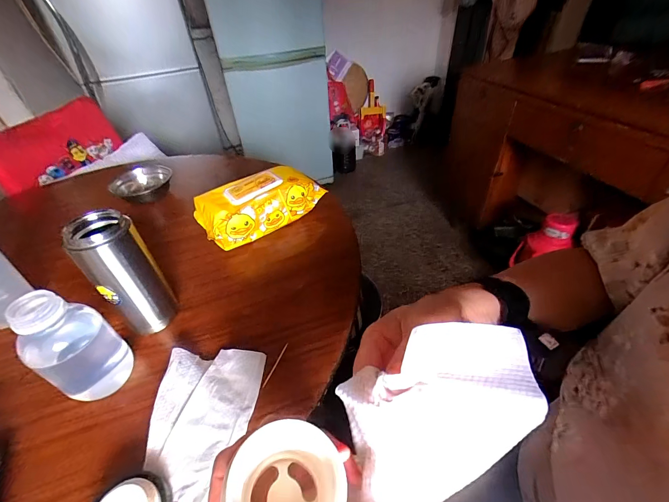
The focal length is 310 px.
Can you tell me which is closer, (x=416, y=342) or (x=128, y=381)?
(x=416, y=342)

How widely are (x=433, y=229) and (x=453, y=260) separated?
9.25 inches

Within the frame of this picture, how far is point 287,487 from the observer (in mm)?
186

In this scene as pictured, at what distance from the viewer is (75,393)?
1.047 ft

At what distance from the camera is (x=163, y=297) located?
0.409 meters

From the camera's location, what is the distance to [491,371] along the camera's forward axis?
215 millimetres

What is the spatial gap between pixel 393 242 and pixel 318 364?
4.485 feet

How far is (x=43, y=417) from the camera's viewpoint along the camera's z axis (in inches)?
13.19

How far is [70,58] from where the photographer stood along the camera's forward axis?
51.08 inches

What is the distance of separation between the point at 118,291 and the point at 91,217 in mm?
87

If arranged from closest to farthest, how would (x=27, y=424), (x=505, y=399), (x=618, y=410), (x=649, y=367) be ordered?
(x=505, y=399) < (x=649, y=367) < (x=618, y=410) < (x=27, y=424)

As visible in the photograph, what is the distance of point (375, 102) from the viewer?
2.364m

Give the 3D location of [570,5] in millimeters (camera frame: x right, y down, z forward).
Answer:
(965, -1002, 1273)

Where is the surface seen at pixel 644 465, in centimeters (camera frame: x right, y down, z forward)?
(23.0, 15.9, 23.1)

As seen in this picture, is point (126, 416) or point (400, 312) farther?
point (126, 416)

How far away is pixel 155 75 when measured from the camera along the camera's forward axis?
1.833 metres

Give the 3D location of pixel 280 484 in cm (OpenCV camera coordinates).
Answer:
(-3.2, 14.0, 18.7)

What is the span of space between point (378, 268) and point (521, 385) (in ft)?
4.292

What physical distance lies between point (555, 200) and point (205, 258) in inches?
59.75

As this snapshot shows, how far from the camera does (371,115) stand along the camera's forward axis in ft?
7.823

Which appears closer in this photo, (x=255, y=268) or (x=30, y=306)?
(x=30, y=306)

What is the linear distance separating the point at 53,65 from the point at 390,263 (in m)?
1.713

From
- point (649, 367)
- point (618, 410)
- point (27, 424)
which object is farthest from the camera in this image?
point (27, 424)
